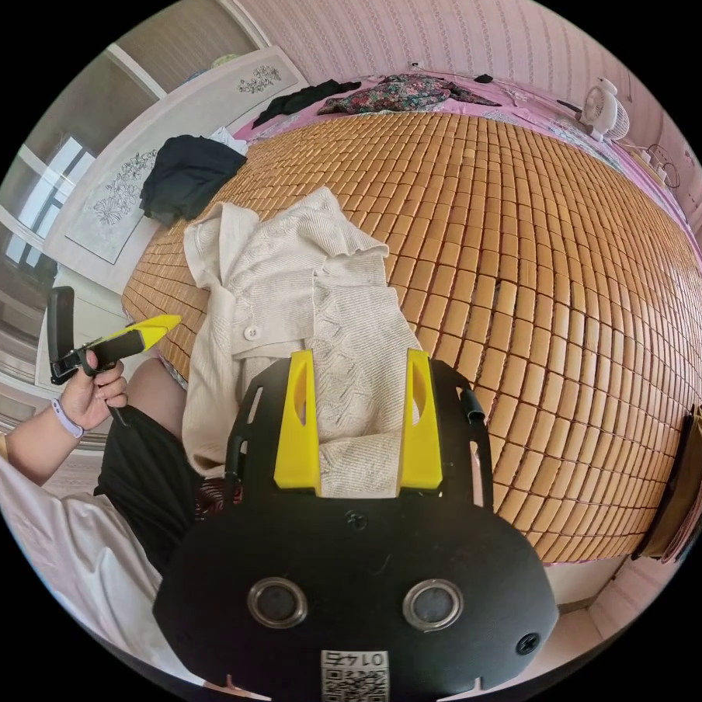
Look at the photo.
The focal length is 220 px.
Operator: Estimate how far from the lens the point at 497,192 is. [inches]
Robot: 9.4 in
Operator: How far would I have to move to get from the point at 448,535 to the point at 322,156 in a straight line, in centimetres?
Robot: 63.4 cm
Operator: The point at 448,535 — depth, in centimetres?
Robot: 3.8 cm
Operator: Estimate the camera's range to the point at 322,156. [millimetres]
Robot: 399 mm
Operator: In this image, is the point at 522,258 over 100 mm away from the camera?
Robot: yes
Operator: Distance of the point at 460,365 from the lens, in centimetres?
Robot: 20.2 cm
